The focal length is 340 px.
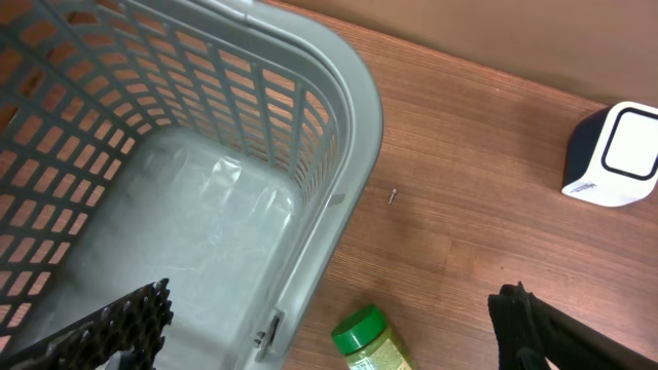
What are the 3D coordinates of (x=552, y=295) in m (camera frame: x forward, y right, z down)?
(0.450, 0.304, 0.149)

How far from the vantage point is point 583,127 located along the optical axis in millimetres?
468

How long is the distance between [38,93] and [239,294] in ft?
0.92

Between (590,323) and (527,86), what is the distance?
0.35 meters

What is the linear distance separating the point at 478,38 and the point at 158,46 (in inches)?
16.83

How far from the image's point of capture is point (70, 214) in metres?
0.37

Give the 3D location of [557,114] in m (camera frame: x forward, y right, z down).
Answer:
(0.510, 0.353, -0.110)

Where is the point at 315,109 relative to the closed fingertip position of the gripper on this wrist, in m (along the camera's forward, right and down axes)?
(0.150, -0.010, -0.090)

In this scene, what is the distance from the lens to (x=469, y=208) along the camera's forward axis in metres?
0.47

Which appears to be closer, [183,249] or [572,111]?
[183,249]

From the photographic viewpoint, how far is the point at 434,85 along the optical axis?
0.51 m

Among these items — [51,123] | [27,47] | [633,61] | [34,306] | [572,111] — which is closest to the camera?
[27,47]

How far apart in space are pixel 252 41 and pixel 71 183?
28.7cm

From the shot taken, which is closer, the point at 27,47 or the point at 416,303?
the point at 27,47

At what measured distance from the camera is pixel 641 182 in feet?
1.40

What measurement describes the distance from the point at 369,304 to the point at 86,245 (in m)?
0.35

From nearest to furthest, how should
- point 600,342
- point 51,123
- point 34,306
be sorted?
point 600,342 < point 51,123 < point 34,306

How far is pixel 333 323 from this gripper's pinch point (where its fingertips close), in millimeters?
358

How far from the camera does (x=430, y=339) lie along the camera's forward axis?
16.81 inches

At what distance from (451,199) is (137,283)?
1.379 ft

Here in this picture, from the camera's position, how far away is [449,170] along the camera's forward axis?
48.0 cm

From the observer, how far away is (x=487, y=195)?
47.5cm

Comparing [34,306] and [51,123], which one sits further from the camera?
[34,306]

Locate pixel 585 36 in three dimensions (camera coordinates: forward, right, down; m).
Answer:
(0.426, 0.331, -0.193)

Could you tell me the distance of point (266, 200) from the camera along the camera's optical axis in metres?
0.43

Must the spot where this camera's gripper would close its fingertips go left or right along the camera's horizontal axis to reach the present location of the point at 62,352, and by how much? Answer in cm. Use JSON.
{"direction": "left", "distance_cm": 4.9}

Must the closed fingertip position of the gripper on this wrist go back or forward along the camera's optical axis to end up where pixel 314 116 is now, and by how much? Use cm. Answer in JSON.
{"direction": "forward", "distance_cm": 17.9}
